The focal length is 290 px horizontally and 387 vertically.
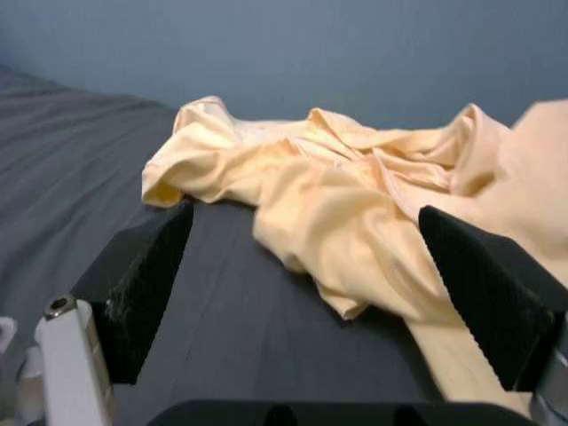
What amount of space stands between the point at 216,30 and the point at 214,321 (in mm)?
567

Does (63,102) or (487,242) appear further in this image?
(63,102)

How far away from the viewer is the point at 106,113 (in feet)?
1.963

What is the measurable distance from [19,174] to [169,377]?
34.1cm

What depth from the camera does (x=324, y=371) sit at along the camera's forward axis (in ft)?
0.888

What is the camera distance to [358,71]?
644 mm

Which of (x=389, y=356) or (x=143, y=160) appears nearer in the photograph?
(x=389, y=356)

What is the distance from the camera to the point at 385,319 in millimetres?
322

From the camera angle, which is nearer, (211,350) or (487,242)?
(487,242)

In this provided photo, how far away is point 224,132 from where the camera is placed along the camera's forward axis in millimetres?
450

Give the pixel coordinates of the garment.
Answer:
[355, 196]

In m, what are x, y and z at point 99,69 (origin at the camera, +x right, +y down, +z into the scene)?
(-0.483, -0.291, 0.764)

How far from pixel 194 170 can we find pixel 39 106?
403mm

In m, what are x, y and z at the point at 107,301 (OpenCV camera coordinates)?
(-0.044, 0.016, 0.073)

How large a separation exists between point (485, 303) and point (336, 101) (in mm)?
628

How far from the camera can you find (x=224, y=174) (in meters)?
0.408

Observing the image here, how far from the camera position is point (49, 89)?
66.8 centimetres

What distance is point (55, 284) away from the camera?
0.288 metres
